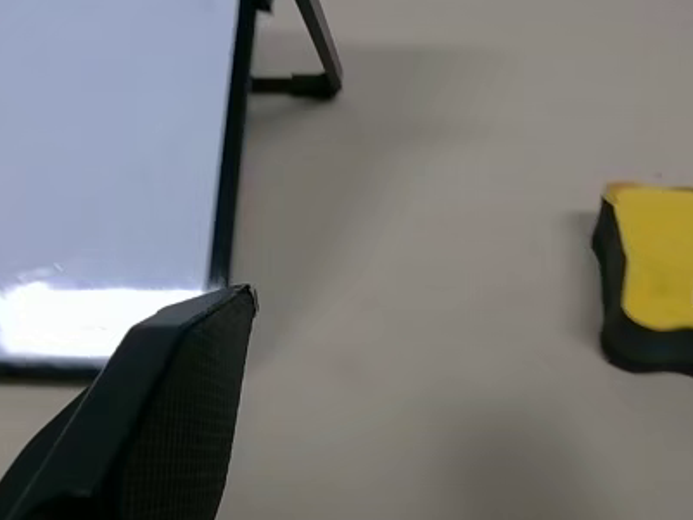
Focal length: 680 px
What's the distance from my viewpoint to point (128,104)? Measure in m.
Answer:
~0.205 m
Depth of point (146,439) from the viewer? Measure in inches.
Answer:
~2.6 in
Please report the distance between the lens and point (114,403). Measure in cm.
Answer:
~6.8 cm
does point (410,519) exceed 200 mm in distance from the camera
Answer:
Nope
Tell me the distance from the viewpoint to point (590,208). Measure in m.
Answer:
~0.248 m
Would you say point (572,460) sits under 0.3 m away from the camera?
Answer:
Yep
